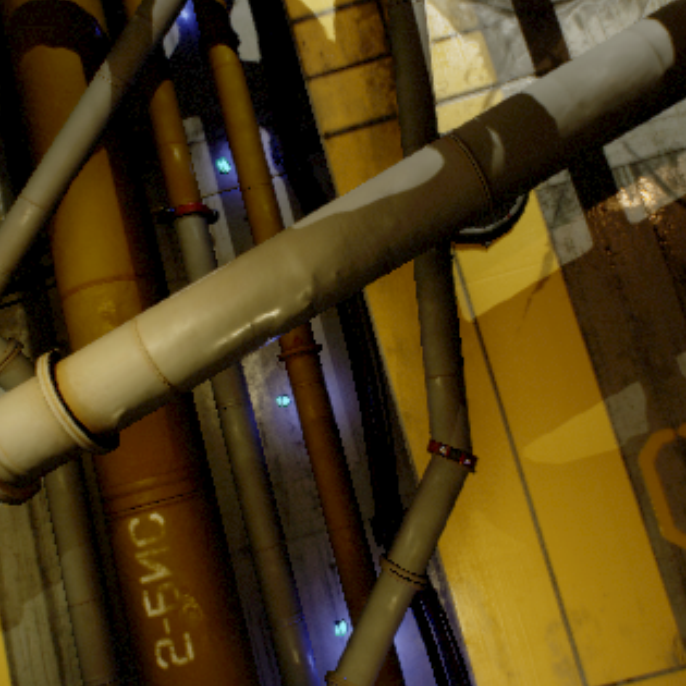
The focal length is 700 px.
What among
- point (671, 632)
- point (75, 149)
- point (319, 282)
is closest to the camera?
point (319, 282)

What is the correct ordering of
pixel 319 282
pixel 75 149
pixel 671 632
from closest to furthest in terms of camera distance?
pixel 319 282, pixel 671 632, pixel 75 149

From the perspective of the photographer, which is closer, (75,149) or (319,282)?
(319,282)

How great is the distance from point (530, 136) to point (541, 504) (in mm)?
2344

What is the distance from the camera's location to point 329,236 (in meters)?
3.65

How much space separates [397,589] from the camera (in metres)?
4.18

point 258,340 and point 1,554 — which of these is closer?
point 258,340

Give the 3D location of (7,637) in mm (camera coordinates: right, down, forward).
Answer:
(-2261, 1982, 4764)

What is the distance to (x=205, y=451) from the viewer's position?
501cm

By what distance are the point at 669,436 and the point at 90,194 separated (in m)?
4.23

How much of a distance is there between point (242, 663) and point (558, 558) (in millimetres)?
2157

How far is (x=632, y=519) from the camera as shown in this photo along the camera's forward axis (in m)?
4.47

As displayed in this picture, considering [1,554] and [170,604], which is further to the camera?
[1,554]

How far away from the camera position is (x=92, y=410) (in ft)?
12.1

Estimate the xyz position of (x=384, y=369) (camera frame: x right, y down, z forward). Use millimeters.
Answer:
(288, 173, 4760)

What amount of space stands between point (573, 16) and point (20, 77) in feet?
13.3

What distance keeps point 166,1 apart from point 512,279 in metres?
3.09

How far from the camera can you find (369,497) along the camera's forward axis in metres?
5.09

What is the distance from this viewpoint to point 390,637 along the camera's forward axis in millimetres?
4180

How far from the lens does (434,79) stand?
500 centimetres

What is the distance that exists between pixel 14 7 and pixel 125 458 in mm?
3417

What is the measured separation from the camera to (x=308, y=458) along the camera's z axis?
5176 mm

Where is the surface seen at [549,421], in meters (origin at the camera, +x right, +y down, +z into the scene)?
(1.38, 0.51, 4.61)
